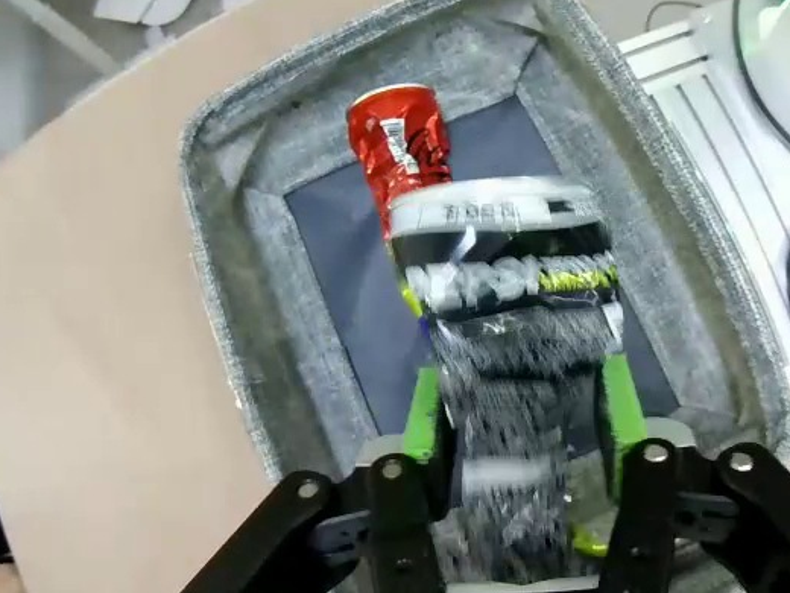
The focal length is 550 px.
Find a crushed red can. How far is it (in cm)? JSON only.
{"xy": [395, 126], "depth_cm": 28.3}
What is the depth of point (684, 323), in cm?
28.1
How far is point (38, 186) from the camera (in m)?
0.39
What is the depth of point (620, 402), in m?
0.12
